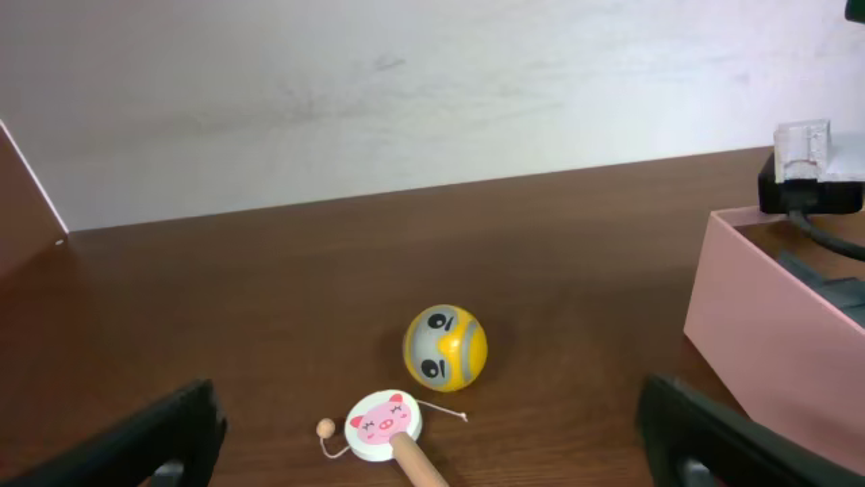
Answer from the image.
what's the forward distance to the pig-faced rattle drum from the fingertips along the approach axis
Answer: about 133mm
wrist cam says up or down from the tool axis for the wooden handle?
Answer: down
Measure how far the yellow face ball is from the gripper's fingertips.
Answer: about 188mm
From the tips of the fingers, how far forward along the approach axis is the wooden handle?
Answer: about 103mm
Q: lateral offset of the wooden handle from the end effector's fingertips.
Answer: 12mm left
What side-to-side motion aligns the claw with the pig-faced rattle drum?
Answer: 33mm left
